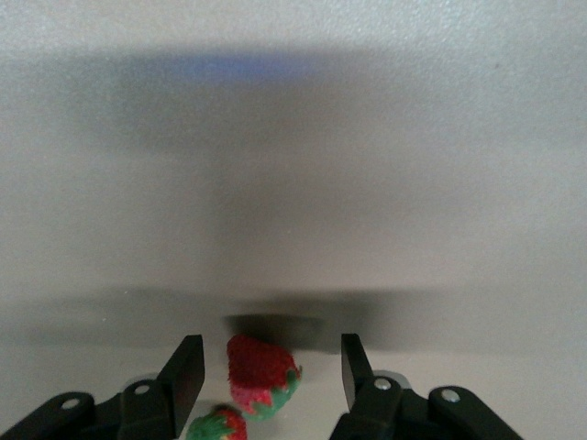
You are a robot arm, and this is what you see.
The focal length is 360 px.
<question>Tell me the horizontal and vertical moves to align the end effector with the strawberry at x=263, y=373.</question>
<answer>Just 0.3 cm to the left and 0.3 cm down.</answer>
